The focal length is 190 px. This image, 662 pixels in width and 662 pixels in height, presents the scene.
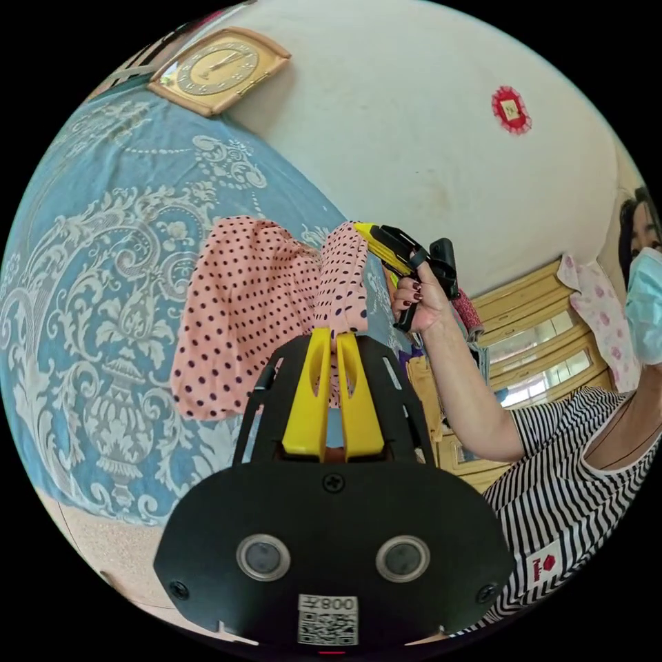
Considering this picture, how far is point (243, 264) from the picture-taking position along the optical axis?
0.295 m

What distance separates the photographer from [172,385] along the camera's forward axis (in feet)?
0.584

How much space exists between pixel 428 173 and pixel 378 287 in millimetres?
728

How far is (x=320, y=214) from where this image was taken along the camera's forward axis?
71.9 cm

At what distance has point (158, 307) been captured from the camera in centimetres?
19.1

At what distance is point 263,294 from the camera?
0.326 metres

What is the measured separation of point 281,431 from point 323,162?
1.079 meters

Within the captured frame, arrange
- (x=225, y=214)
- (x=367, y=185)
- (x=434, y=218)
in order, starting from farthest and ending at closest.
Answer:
1. (x=434, y=218)
2. (x=367, y=185)
3. (x=225, y=214)

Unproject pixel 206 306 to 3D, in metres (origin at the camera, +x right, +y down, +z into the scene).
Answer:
(-0.170, -0.041, 0.228)

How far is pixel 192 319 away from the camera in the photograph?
0.210 metres

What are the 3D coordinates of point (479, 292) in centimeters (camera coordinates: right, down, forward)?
(164.3, -50.1, 175.9)

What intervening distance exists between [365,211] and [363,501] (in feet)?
4.033

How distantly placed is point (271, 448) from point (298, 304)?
1.150ft

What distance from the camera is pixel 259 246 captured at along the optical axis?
0.341 meters

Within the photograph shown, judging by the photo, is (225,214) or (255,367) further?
(225,214)

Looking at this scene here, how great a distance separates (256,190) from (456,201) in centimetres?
117.3

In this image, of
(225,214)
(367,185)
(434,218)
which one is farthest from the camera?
(434,218)

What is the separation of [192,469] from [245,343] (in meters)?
0.178

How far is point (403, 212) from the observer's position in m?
0.986

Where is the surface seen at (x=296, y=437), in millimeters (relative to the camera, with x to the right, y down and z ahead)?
(-13, 37, 64)

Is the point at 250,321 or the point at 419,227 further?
the point at 419,227

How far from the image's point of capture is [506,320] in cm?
149.7

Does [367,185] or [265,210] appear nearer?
[265,210]
